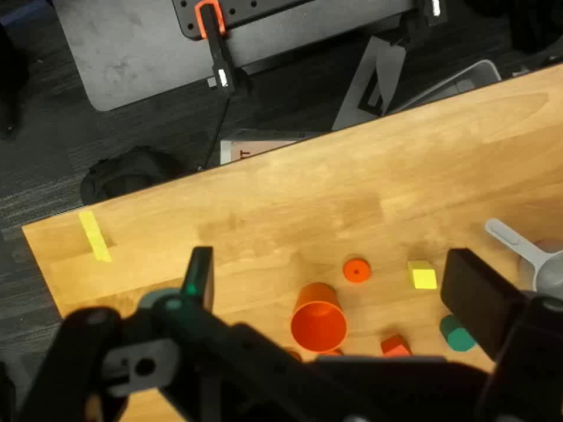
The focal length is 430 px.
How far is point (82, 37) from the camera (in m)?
0.535
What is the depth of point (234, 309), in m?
0.680
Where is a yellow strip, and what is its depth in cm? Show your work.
Position in the image: (90, 226)
Endpoints: (84, 211), (105, 261)
Apparent span = √((105 - 84)² + (261 - 211)²) = 54 px
Actual span ≈ 8.7 cm
Distance from the camera = focal length × actual span / apparent span = 430 × 8.7 / 54 = 69.3 cm
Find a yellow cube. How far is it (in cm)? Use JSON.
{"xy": [421, 270], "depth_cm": 58.4}
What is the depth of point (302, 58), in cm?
131.0
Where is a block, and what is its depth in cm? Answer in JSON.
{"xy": [447, 326], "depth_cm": 61.5}
